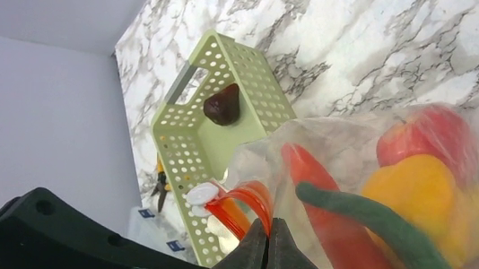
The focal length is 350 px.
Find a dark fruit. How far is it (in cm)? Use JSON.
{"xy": [222, 107], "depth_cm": 49.3}
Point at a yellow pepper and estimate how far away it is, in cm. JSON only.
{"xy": [418, 187], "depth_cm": 26.5}
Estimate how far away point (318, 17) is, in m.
0.422
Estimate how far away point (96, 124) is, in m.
0.807
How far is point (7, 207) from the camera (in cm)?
15.0
